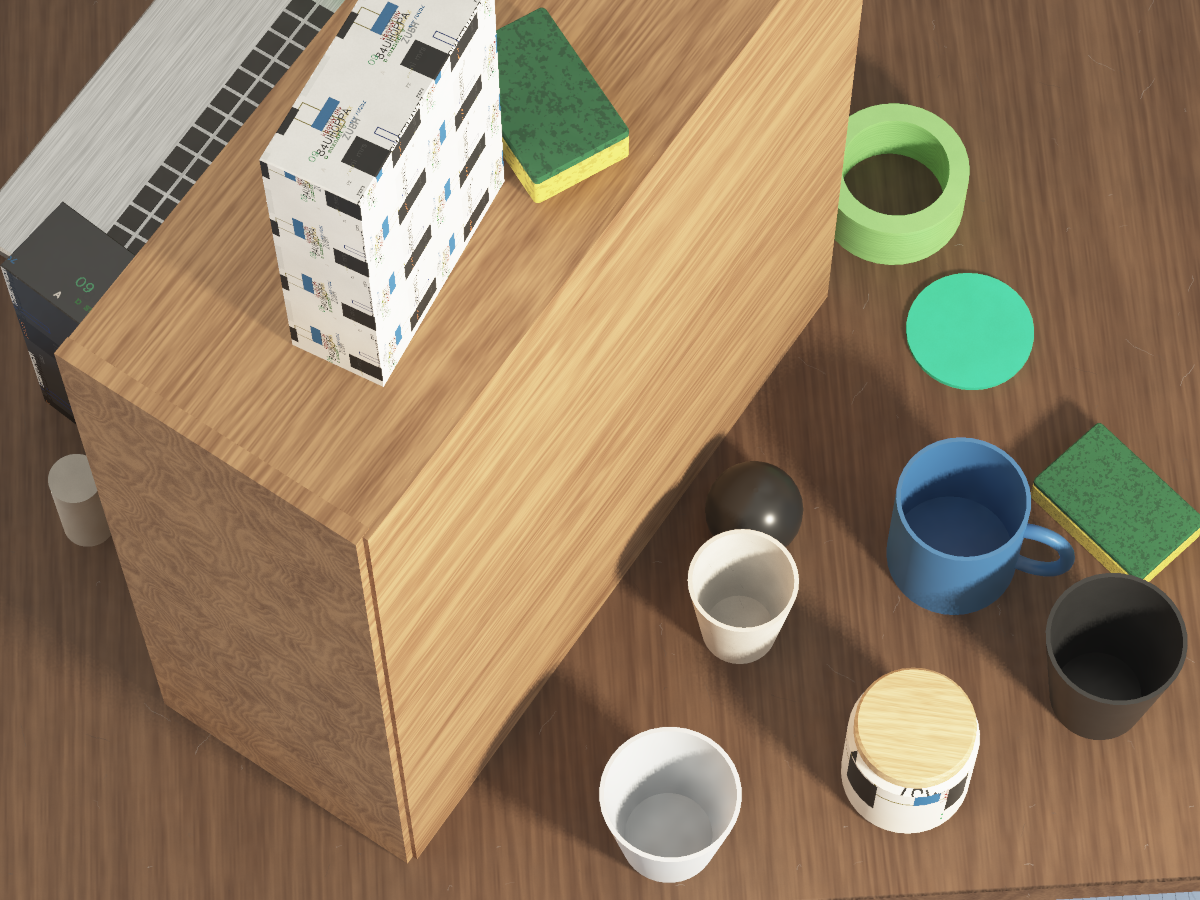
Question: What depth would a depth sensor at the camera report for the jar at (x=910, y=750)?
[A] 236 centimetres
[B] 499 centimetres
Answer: A

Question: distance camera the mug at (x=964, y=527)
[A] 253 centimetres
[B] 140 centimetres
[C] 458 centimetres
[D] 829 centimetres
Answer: A

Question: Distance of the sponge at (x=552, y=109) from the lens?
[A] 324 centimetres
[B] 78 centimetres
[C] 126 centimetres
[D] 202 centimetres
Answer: D

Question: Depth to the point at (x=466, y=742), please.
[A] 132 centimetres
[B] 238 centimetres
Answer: B

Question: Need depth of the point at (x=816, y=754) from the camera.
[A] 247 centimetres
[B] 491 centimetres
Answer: A

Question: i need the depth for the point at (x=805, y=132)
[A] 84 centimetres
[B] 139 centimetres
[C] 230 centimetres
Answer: C

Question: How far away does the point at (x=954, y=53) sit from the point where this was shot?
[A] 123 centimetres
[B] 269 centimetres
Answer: B

